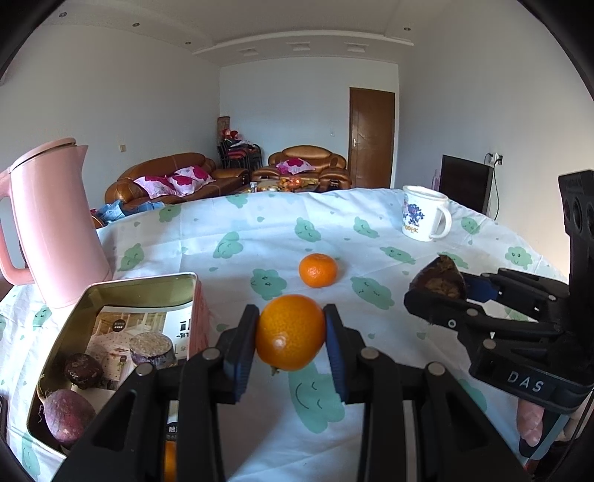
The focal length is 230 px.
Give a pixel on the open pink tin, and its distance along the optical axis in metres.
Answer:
(141, 287), 0.211 metres

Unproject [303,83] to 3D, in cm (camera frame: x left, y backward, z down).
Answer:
(-23.6, -342.3, -322.5)

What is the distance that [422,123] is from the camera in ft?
8.268

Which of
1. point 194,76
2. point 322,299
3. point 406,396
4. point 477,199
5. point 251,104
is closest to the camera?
point 406,396

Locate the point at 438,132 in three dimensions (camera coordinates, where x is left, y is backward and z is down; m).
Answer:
(-1.878, -2.132, -1.539)

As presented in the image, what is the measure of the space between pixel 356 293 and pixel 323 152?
151.93 inches

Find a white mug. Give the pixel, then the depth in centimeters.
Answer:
(423,213), 37.6 centimeters

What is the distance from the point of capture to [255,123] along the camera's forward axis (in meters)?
3.932

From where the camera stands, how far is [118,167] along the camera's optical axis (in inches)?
78.26

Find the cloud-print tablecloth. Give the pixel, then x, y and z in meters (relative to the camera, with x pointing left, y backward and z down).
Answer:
(260, 230), at (0.054, -0.403, -0.042)

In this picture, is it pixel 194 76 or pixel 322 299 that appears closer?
pixel 322 299

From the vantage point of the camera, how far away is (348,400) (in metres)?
0.065

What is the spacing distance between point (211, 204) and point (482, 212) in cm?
160.2

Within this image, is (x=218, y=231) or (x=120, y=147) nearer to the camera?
(x=218, y=231)

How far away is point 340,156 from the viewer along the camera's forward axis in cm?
365.6

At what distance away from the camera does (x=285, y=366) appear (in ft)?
0.312

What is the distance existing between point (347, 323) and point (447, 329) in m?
0.118

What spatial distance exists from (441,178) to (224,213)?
6.833 ft

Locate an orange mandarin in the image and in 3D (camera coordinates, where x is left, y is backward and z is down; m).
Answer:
(290, 332), at (0.000, -0.097, 0.035)

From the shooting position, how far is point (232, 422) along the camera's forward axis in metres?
0.127

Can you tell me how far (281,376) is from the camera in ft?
0.548

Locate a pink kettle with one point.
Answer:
[52, 223]
